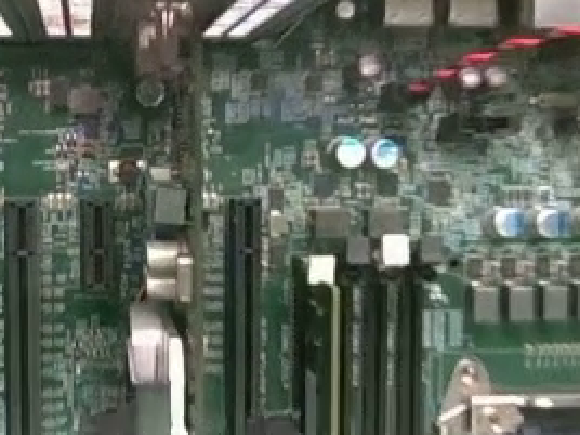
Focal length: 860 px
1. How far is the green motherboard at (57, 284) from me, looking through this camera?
approximately 23.2 centimeters
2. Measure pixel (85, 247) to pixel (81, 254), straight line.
approximately 0.4 centimeters
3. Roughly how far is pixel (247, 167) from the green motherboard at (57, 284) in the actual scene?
approximately 6.3 centimeters
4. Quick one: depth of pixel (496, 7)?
approximately 23.9 centimeters
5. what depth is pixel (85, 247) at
approximately 22.3 centimeters
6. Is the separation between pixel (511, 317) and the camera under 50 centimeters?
yes
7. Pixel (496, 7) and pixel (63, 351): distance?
approximately 15.1 centimeters
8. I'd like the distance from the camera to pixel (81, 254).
approximately 22.6 centimeters
